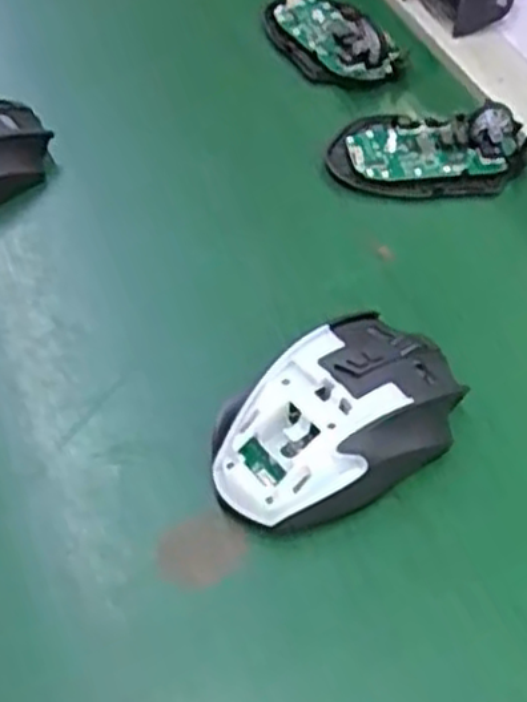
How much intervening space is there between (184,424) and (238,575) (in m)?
0.071

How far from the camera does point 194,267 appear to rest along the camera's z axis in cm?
46.4

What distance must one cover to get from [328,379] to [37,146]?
0.775ft

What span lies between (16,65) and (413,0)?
0.905ft

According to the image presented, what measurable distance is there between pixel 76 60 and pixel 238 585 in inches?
14.80

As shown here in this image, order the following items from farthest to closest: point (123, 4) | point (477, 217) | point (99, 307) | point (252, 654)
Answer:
point (123, 4)
point (477, 217)
point (99, 307)
point (252, 654)

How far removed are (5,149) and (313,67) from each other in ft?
0.677

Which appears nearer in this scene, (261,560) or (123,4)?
(261,560)

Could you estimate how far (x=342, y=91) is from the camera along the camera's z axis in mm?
575

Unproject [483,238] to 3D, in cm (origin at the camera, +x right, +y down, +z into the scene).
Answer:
(12.0, -6.1, 49.0)

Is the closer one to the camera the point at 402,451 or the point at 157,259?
the point at 402,451

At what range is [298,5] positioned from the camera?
61.6cm

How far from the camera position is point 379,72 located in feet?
1.886

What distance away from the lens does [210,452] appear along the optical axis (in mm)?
383

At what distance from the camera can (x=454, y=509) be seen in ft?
1.240

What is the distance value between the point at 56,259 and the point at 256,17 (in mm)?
279

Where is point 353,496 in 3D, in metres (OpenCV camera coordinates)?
(0.036, 0.059, 0.367)

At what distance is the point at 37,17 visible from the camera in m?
0.590

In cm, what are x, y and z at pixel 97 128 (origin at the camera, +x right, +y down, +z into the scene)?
(-9.8, -13.3, 55.7)

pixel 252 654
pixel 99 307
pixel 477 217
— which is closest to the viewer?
pixel 252 654

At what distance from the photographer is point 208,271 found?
0.461 m

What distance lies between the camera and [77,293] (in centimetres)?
45.0

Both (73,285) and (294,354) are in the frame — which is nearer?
(294,354)
